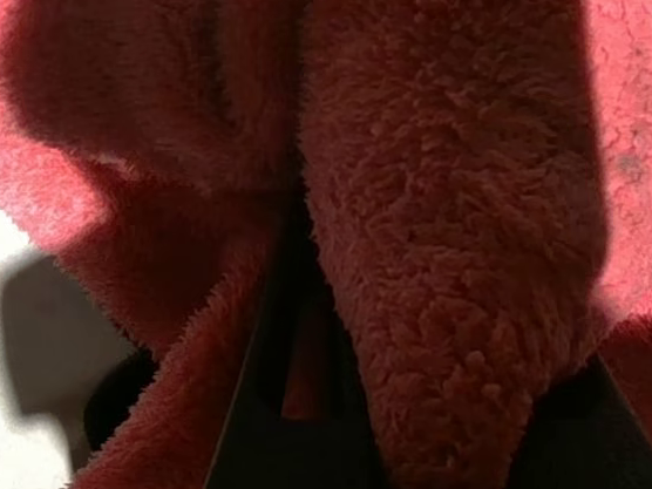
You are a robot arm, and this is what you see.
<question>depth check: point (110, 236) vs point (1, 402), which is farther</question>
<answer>Point (1, 402), by depth.</answer>
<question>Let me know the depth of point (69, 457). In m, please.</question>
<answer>0.147 meters.</answer>
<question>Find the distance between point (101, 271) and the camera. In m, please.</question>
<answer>0.123 meters.</answer>
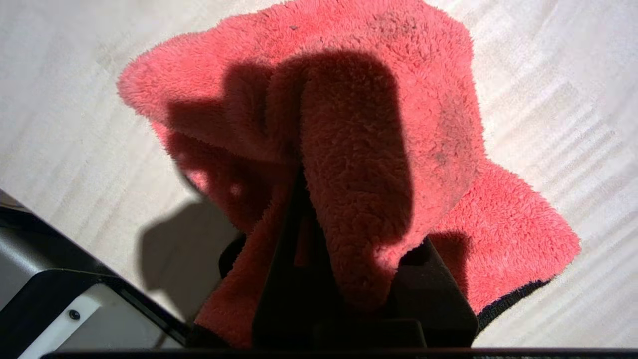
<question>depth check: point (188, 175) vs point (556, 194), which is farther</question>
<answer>Point (556, 194), by depth.</answer>
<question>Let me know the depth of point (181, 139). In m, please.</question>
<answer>0.123 meters.</answer>
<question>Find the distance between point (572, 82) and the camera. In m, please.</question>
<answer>0.141 meters.</answer>
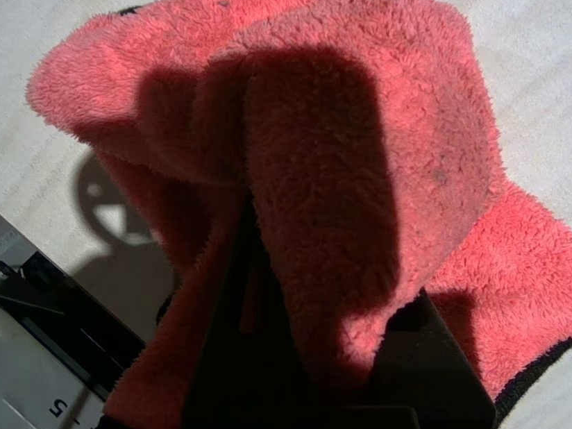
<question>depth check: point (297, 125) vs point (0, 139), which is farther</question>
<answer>Point (0, 139), by depth.</answer>
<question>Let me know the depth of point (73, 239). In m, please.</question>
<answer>0.147 meters.</answer>
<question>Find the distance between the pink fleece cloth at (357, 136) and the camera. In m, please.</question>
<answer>0.080 meters.</answer>
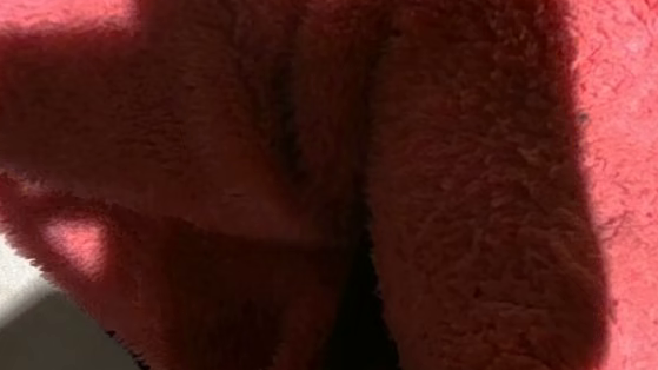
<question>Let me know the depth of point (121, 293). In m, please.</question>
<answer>0.120 meters.</answer>
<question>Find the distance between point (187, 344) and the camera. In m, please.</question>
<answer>0.120 meters.</answer>
